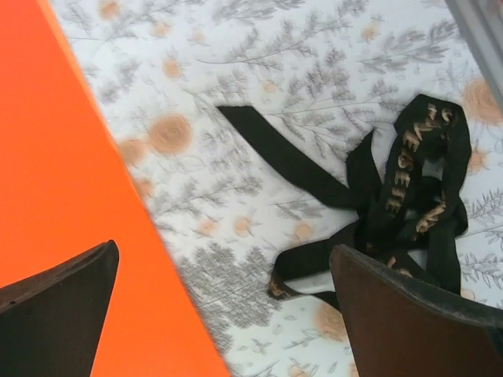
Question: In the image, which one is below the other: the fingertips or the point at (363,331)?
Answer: In the image, the point at (363,331) is below the fingertips.

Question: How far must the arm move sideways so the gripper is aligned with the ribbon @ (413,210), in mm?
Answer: Just about 131 millimeters right.

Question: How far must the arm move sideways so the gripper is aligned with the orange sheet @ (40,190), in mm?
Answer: Just about 169 millimeters left.

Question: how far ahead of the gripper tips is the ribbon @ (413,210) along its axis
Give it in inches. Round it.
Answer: 3 inches from the fingertips.

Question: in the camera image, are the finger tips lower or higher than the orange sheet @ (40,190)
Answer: In the camera image, the finger tips appear lower than the orange sheet @ (40,190).

